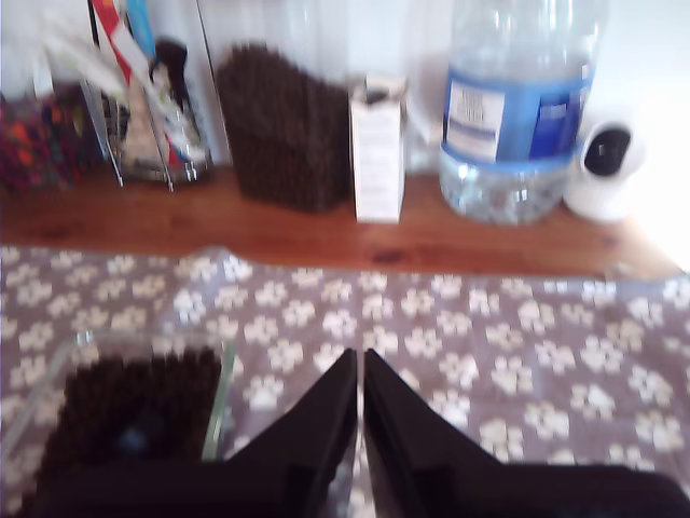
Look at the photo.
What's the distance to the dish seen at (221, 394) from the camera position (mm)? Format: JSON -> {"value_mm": 337}
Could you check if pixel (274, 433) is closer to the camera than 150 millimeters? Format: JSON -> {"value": true}
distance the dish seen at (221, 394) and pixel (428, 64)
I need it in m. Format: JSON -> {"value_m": 0.474}
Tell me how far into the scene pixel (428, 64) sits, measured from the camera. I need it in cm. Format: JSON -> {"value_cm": 61.2}
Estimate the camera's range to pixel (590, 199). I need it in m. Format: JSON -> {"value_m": 0.573}
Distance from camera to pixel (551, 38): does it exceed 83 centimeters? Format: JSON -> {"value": false}
